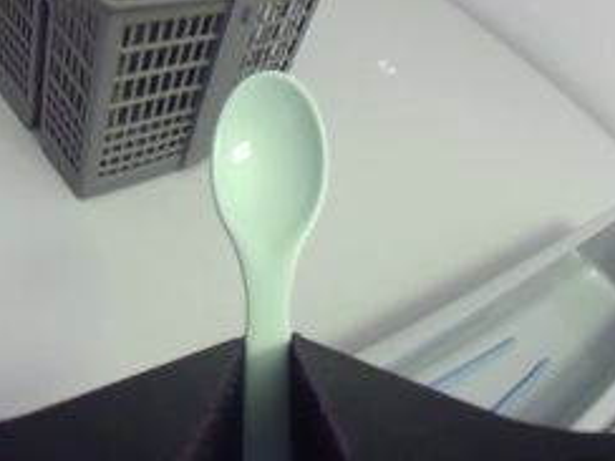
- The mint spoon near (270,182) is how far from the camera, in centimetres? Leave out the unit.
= 11.2
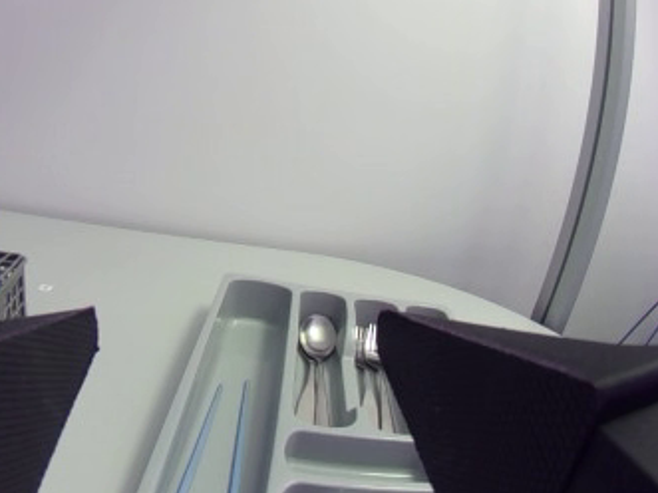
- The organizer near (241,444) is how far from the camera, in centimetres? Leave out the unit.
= 35.3
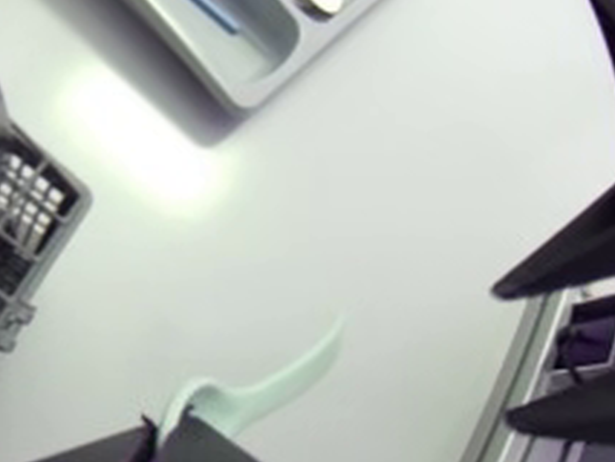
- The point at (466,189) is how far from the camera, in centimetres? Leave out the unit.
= 50.3
